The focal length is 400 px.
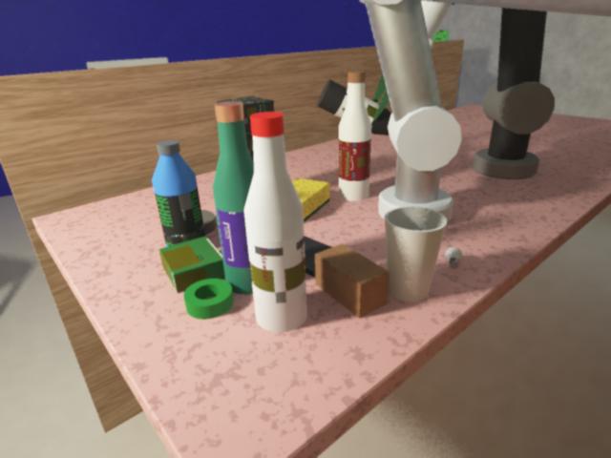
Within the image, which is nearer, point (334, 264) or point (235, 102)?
point (235, 102)

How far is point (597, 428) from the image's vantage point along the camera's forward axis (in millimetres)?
1060

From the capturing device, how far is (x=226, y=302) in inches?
18.79

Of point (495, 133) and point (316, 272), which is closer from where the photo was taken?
point (316, 272)

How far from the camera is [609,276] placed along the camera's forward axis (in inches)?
66.29

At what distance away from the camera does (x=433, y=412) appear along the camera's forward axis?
3.675 feet

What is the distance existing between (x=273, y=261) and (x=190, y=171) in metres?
0.243

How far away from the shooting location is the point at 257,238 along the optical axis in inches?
15.68

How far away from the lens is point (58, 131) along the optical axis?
799 mm

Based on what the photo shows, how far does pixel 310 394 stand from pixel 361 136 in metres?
0.484

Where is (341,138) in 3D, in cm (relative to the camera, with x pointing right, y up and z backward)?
(6.6, 16.6, -73.8)

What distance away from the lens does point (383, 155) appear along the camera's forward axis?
1.046 metres

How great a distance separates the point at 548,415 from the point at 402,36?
1089 mm

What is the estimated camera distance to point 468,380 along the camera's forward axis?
3.996 ft

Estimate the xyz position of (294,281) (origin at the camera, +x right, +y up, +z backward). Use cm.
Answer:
(-1.2, -5.6, -42.4)

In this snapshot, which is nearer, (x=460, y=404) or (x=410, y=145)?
(x=410, y=145)

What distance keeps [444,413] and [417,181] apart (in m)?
0.781
